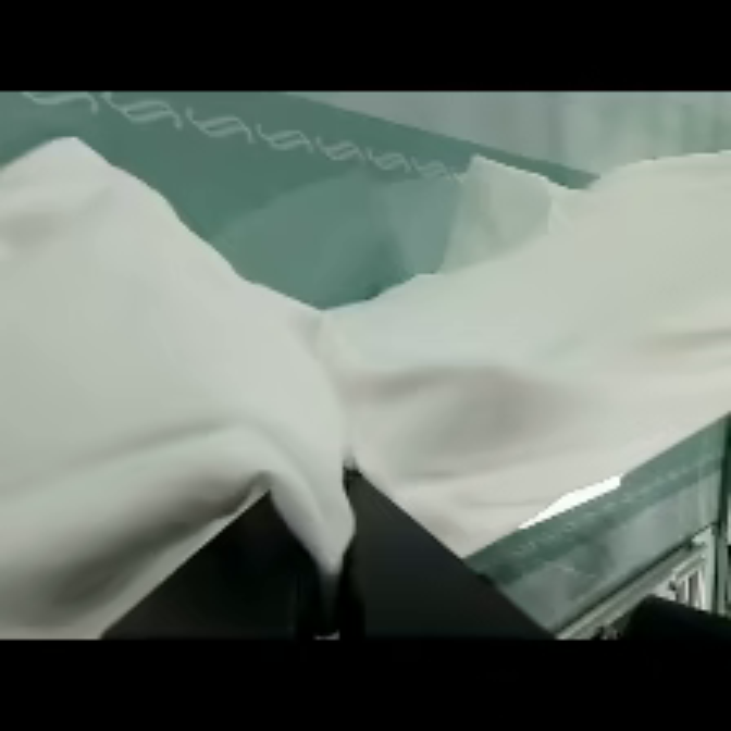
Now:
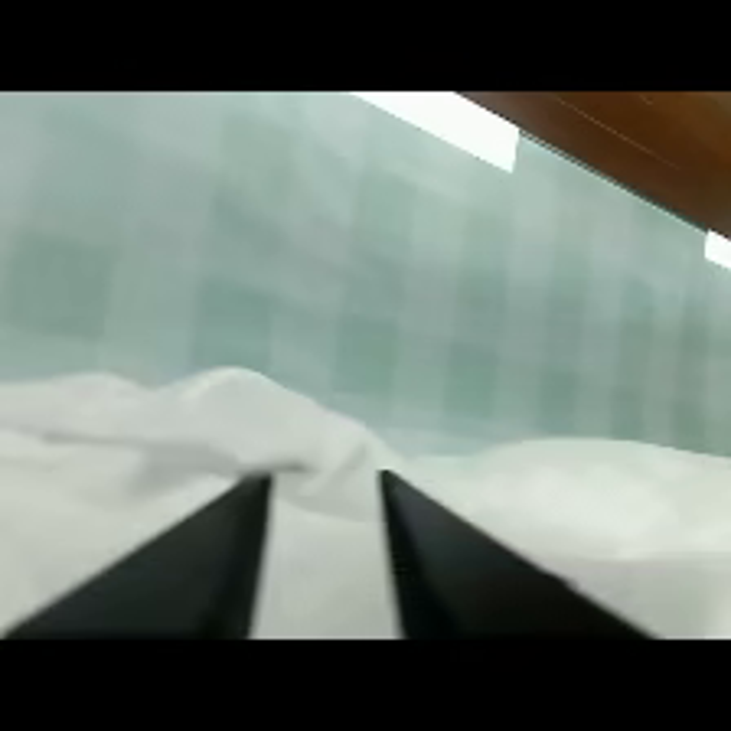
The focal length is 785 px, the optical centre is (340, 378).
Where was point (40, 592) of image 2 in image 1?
out of view
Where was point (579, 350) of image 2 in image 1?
out of view
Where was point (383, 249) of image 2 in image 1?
out of view
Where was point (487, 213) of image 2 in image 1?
out of view
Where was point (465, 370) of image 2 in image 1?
out of view
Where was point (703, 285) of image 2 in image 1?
out of view
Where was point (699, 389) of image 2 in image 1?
out of view
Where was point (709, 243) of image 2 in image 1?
out of view
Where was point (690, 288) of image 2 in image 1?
out of view
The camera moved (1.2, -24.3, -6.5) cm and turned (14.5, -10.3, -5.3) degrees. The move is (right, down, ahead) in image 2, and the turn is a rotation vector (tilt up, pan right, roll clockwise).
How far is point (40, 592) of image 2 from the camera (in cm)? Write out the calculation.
Match in image 1: out of view, so can't triangulate
Depth ≈ 30.3 cm
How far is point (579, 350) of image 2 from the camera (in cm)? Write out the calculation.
Match in image 1: out of view, so can't triangulate
Depth ≈ 50.2 cm
